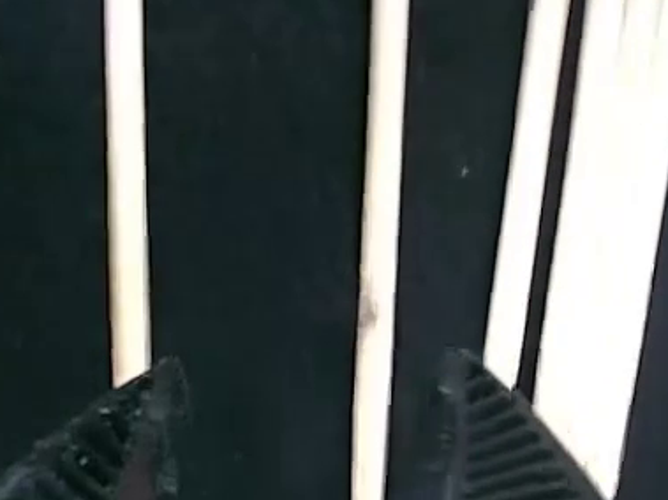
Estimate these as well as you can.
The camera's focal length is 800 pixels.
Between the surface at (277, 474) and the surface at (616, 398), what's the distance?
2.4 inches.

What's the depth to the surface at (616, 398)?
5.8 inches.

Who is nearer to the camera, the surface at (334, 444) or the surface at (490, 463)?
The surface at (490, 463).

